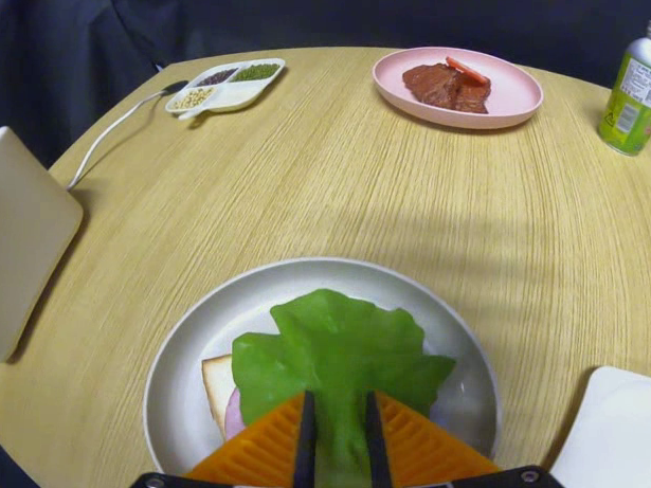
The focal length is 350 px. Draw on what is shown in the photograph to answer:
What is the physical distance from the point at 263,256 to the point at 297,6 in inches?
24.88

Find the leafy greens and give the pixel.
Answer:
(340, 356)

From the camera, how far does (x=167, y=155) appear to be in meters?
0.374

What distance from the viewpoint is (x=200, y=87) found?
448 mm

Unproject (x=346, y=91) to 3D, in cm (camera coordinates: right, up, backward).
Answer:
(2.5, 22.0, -39.7)

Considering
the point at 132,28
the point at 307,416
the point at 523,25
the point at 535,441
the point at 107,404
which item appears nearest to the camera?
the point at 307,416

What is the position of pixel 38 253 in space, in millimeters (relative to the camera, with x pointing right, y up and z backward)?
(-282, -6, -255)

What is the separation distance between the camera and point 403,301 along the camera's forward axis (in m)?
0.198

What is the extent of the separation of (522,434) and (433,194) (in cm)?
21.5

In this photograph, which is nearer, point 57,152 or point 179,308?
point 179,308

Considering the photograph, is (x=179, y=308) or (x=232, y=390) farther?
(x=179, y=308)

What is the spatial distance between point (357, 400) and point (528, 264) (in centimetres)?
16.9

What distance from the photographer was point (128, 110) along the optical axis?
51.1 cm

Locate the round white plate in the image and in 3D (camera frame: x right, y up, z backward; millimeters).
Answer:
(180, 361), at (-91, -83, -192)

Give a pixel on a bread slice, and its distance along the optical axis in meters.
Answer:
(217, 384), 0.176 meters

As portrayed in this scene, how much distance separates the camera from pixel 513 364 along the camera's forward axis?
0.587ft

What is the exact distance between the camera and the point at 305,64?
47.8 cm

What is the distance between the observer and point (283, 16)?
58.0cm

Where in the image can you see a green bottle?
[638,92]

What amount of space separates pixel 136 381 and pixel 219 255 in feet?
0.429

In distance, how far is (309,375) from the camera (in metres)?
0.143
